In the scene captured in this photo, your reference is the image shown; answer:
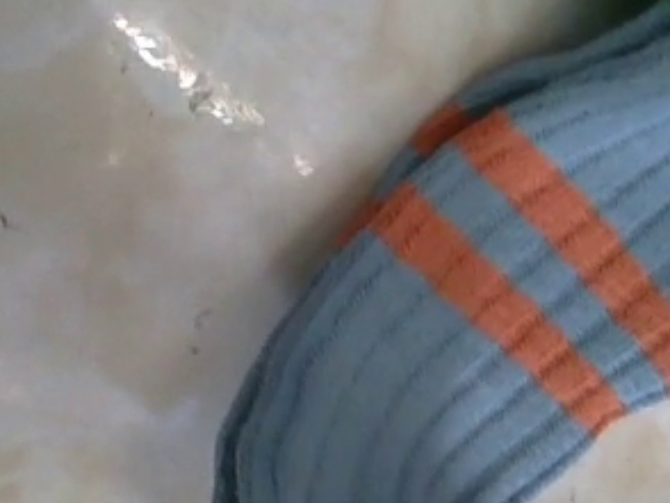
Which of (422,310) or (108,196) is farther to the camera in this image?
(422,310)

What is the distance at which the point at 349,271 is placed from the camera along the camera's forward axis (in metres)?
0.145

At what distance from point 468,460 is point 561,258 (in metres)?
0.037

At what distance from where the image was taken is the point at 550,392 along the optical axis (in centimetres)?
15.5

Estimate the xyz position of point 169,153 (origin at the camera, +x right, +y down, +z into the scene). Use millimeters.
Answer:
(-24, -14, 127)

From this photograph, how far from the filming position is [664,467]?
9.17 inches

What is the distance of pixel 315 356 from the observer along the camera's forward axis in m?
0.147

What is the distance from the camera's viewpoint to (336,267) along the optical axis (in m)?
0.146

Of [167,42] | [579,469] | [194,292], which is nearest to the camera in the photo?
[167,42]

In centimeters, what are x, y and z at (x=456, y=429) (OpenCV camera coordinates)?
(2.0, 3.0, 15.0)

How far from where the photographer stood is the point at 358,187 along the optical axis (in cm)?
14.5

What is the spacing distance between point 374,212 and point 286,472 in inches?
1.78

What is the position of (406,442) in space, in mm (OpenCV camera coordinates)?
(12, 32, 149)

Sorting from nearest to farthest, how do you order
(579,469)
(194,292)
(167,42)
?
(167,42)
(194,292)
(579,469)

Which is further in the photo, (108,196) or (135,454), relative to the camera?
(135,454)

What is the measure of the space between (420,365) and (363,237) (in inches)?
0.95

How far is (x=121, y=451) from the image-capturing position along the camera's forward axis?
0.149 metres

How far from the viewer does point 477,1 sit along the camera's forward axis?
0.453 feet

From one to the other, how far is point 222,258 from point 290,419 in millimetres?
30

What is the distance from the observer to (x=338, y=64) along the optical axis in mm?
133

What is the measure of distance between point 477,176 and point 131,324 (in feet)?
0.195

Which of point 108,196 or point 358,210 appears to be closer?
point 108,196
